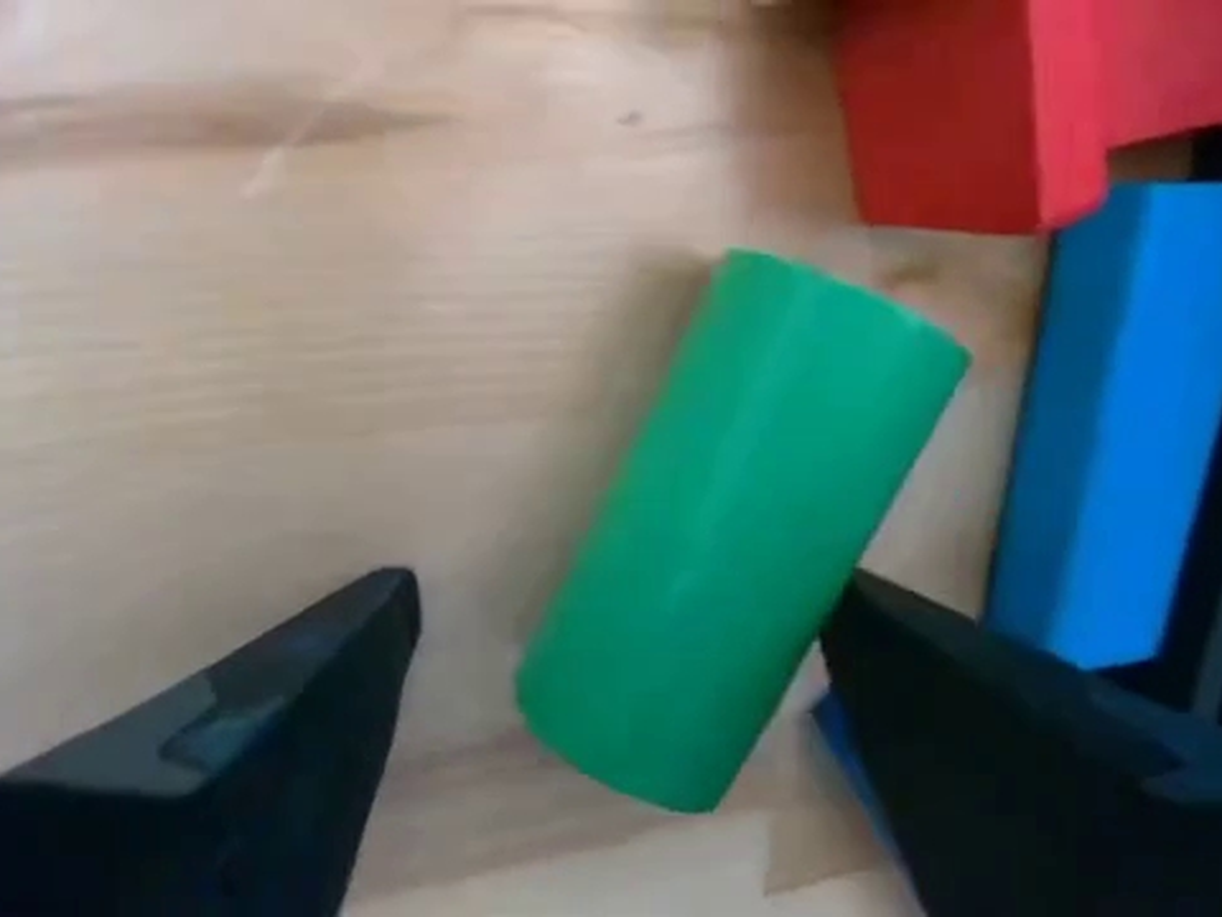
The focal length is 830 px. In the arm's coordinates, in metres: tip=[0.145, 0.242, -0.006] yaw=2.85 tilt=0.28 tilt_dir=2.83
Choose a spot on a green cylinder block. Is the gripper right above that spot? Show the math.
Green cylinder block: pixel (739, 533)
Where the gripper would land: (624, 596)
Error right in the picture ≈ 0.002 m
Error up in the picture ≈ 0.020 m
Picture right, in the arm's axes = (cos(yaw), sin(yaw)) = (cos(2.85), sin(2.85)) = (-0.958, 0.287)
Picture up, in the arm's axes = (-sin(yaw), cos(yaw)) = (-0.287, -0.958)
Move = error right · picture right + error up · picture up = 0.002 · (-0.958, 0.287) + 0.020 · (-0.287, -0.958) = (-0.008, -0.019) m
Target = tip + move = (0.145, 0.242) + (-0.008, -0.019) = (0.137, 0.223) m
Distance to move = √((-0.008)² + (-0.019)²) = 0.021 m
Lined up (within 0.02 m)? 0.021 ≥ 0.02, so no
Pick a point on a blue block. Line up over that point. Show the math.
Blue block: pixel (1118, 406)
Where the gripper would land: (624, 596)
Error right in the picture ≈ 0.063 m
Error up in the picture ≈ 0.024 m
Picture right, in the arm's axes = (cos(yaw), sin(yaw)) = (cos(2.85), sin(2.85)) = (-0.958, 0.287)
Picture up, in the arm's axes = (-sin(yaw), cos(yaw)) = (-0.287, -0.958)
Move = error right · picture right + error up · picture up = 0.063 · (-0.958, 0.287) + 0.024 · (-0.287, -0.958) = (-0.067, -0.005) m
Target = tip + move = (0.145, 0.242) + (-0.067, -0.005) = (0.078, 0.237) m
Distance to move = √((-0.067)² + (-0.005)²) = 0.067 m
Lined up already (within 0.02 m)? 0.067 ≥ 0.02, so no
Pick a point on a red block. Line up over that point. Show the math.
Red block: pixel (994, 103)
Where the gripper would land: (624, 596)
Error right in the picture ≈ 0.030 m
Error up in the picture ≈ 0.060 m
Picture right, in the arm's axes = (cos(yaw), sin(yaw)) = (cos(2.85), sin(2.85)) = (-0.958, 0.287)
Picture up, in the arm's axes = (-sin(yaw), cos(yaw)) = (-0.287, -0.958)
Move = error right · picture right + error up · picture up = 0.030 · (-0.958, 0.287) + 0.060 · (-0.287, -0.958) = (-0.046, -0.049) m
Target = tip + move = (0.145, 0.242) + (-0.046, -0.049) = (0.099, 0.193) m
Distance to move = √((-0.046)² + (-0.049)²) = 0.067 m
Lined up already (within 0.02 m)? 0.067 ≥ 0.02, so no
